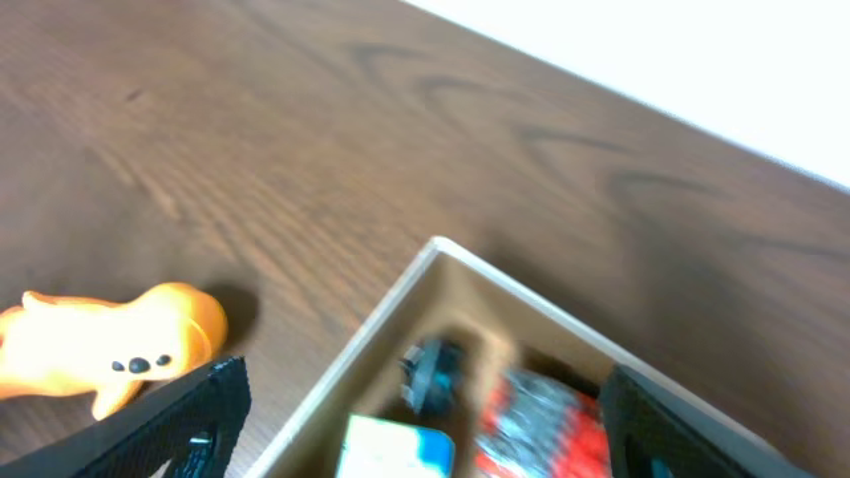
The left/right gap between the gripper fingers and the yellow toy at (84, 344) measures 207 millimeters to the left.
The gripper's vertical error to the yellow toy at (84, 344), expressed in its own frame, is 97 millimeters down.
